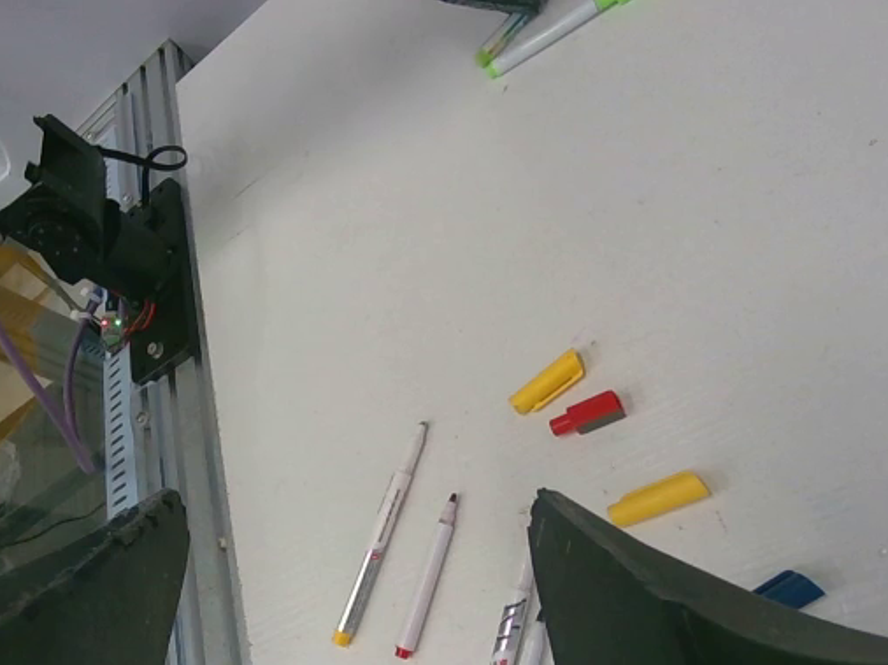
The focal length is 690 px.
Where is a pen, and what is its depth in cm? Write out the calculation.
Location: (401, 481)
Opposite edges: (340, 646), (421, 423)
Apparent span = √((421 − 340)² + (646 − 423)²) = 237 px
Physical span ≈ 12.9 cm
Depth = focal length × physical span ÷ apparent span = 690 × 12.9 ÷ 237 = 37.6 cm
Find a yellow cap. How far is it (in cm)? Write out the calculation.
Location: (564, 374)
Opposite edges: (516, 410), (579, 360)
Apparent span = √((579 − 516)² + (410 − 360)²) = 80 px
Physical span ≈ 4.0 cm
Depth = focal length × physical span ÷ apparent span = 690 × 4.0 ÷ 80 = 34.5 cm
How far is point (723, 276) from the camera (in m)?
0.32
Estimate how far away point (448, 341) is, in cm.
39.6
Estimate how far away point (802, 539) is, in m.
0.27
